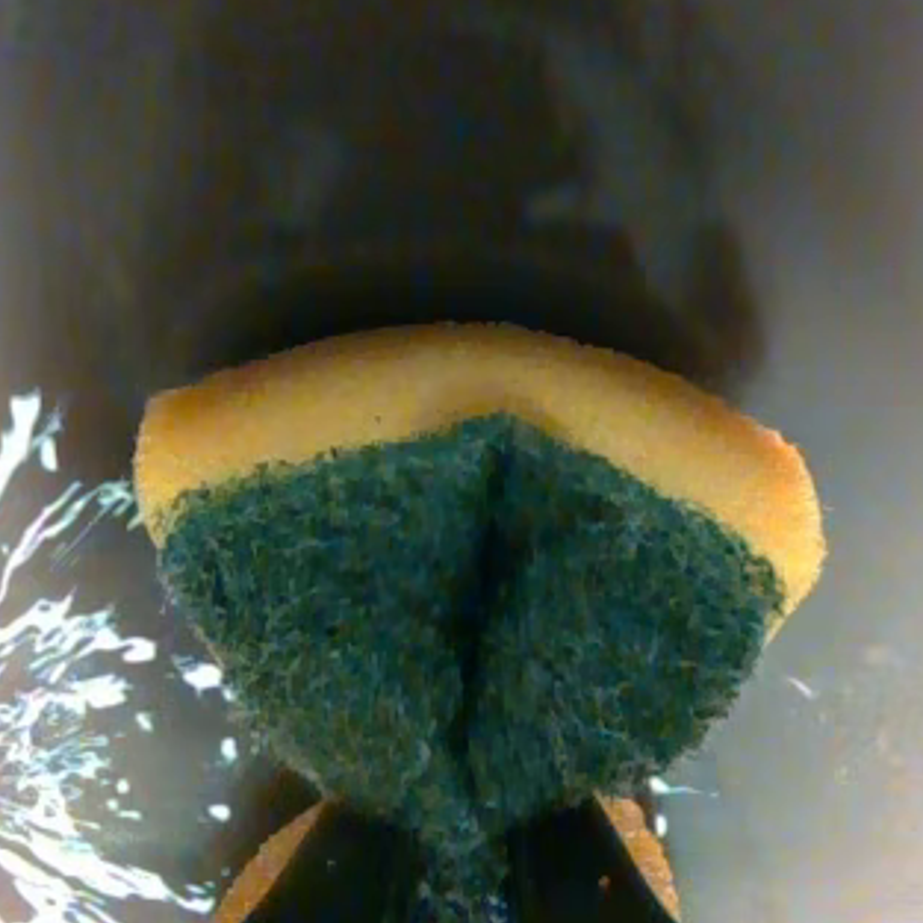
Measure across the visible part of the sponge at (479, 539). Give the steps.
True size ~ 4.4 cm
Edges: (308, 346), (674, 758)
Size in the image = sqrt((674 - 308)**2 + (758 - 346)**2) = 551 px
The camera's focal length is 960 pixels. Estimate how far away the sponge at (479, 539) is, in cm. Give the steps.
Distance from the camera = focal length * true size / size in the image = 960 * 4.4 / 551 = 7.7 cm
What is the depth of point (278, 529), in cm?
7.0
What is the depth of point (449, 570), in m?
0.072
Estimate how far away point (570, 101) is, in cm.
8.3
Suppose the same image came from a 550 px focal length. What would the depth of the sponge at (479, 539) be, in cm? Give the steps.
Distance from the camera = focal length * true size / size in the image = 550 * 4.4 / 551 = 4.4 cm
